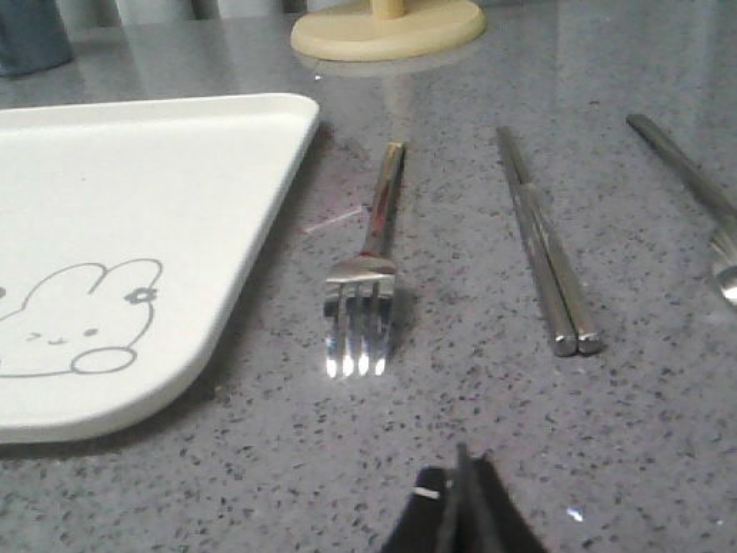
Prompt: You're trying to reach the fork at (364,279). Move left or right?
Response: left

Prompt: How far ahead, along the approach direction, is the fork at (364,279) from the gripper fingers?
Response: 12.6 centimeters

